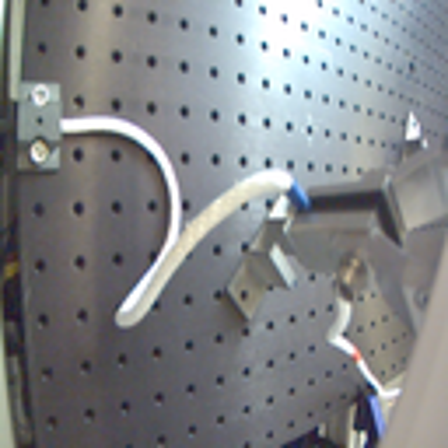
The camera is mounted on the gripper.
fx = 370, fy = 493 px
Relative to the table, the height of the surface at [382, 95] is 0 millimetres.
